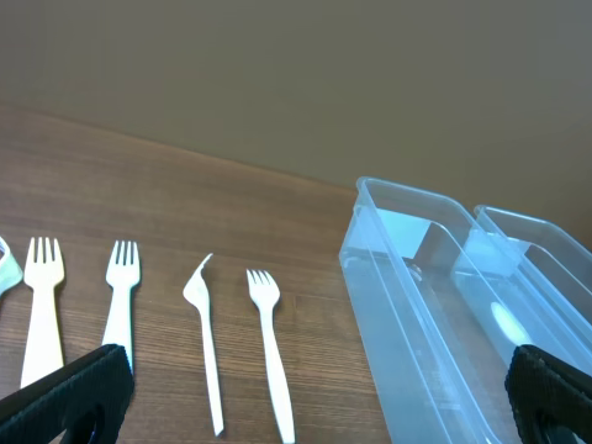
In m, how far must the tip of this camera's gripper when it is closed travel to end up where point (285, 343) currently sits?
0.252

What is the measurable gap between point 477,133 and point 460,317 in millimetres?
320

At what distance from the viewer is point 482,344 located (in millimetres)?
407

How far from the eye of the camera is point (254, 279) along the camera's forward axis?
1.286ft

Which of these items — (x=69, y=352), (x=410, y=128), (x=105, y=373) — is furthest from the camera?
(x=410, y=128)

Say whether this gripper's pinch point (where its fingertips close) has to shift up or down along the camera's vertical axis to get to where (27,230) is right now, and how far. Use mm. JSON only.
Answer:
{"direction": "up", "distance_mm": 27}

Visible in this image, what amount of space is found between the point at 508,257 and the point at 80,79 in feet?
1.907

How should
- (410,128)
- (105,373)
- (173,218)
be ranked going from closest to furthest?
(105,373) < (173,218) < (410,128)

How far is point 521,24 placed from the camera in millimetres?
529

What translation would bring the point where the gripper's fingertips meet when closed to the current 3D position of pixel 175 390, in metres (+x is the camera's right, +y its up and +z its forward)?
(-0.086, -0.080, 0.181)

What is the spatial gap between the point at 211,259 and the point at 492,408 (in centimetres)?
29.3

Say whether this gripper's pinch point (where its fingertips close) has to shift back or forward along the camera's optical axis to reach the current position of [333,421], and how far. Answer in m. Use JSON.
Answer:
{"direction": "forward", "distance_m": 0.191}

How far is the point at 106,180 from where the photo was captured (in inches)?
18.64

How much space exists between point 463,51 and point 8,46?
602 millimetres

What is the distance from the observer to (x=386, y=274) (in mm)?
334

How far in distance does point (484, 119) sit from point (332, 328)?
43.2 cm

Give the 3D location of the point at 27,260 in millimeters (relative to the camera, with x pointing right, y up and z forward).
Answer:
(-216, -31, 335)

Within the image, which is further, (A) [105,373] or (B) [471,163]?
(B) [471,163]

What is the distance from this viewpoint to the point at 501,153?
2.075ft

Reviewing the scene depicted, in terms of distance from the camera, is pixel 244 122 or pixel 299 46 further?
pixel 244 122

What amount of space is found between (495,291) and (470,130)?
0.295 m

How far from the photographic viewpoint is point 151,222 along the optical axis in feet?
1.409

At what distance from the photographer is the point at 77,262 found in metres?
0.352

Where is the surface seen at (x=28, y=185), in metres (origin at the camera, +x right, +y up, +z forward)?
(-0.272, 0.037, 0.425)

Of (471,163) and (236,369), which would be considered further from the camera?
(471,163)

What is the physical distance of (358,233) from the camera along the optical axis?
16.54 inches

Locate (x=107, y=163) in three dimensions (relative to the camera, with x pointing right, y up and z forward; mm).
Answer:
(-232, 73, 510)
